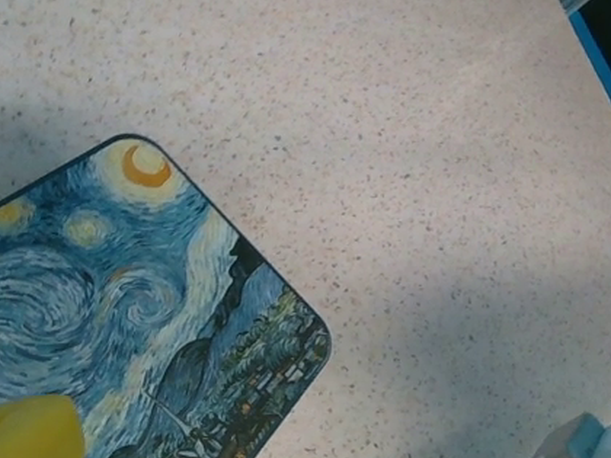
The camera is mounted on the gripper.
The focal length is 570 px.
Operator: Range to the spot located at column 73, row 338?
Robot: Around 19.7 centimetres.
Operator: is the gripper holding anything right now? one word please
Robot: unclear
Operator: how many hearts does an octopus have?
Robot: it has three
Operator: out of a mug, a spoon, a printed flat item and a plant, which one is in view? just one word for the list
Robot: printed
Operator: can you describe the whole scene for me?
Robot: a speckled, pale countertop or table fills most of the view. a rounded-corner mat or case printed with a swirly starry night style painting lies at the left, with something yellow at the bottom left edge. a light blue object pokes in at the bottom right, and there's a blue edge with a dark area at the top right.
